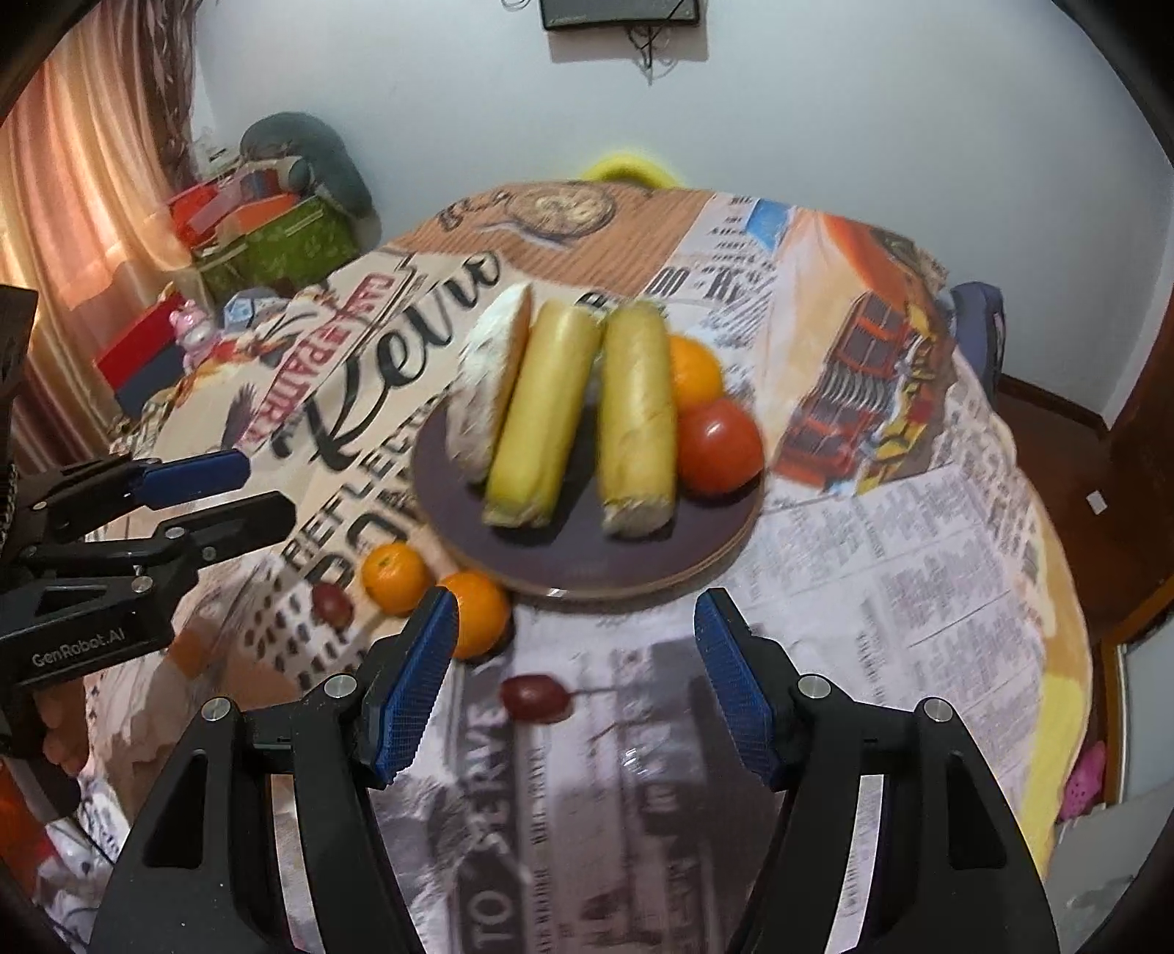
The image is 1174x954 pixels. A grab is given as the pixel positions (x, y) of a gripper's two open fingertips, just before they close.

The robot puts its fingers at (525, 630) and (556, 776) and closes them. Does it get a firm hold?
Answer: No

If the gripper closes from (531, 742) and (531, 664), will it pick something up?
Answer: Yes

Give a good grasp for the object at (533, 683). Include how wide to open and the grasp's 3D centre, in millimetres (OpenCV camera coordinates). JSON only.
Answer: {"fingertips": [[537, 751], [539, 656]], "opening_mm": 41, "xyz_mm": [-14, 88, 169]}

